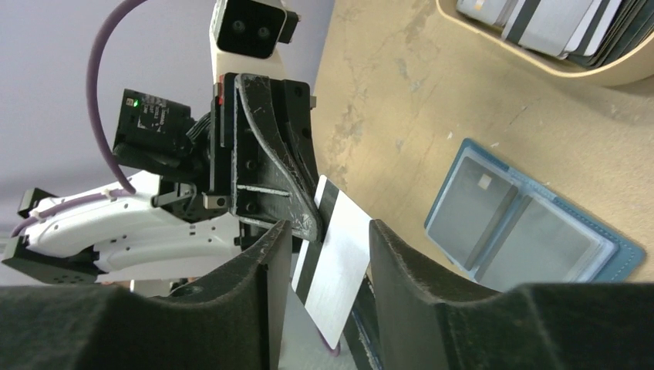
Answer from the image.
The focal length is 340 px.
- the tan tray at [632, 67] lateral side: right
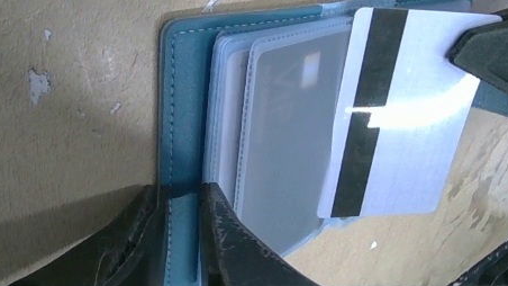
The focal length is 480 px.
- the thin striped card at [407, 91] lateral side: right
